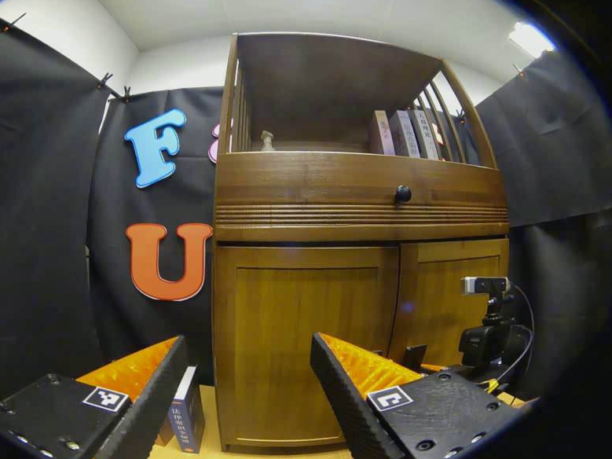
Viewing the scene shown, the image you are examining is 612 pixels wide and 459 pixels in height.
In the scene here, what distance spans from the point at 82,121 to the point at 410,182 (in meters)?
0.96

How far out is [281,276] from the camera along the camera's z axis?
313mm

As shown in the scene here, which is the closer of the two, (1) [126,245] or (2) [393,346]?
(2) [393,346]

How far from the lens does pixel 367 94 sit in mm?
662

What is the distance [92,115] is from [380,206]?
0.95 metres

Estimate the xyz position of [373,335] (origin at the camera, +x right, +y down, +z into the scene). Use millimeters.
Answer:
(105, 173, 329)

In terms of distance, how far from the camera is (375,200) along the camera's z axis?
1.110 feet

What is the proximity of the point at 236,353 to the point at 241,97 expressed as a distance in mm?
593

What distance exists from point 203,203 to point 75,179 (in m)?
0.45

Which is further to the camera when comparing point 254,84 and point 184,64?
point 184,64

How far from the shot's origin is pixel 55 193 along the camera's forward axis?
43.8 cm

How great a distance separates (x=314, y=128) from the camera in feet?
2.49

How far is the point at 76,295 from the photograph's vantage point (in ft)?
1.61

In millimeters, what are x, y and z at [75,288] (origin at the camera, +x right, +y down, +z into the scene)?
(-673, 208, 492)

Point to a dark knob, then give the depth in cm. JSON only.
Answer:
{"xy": [402, 193], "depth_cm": 33.4}

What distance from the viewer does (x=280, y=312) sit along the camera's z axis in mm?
312

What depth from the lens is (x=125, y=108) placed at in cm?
71.0
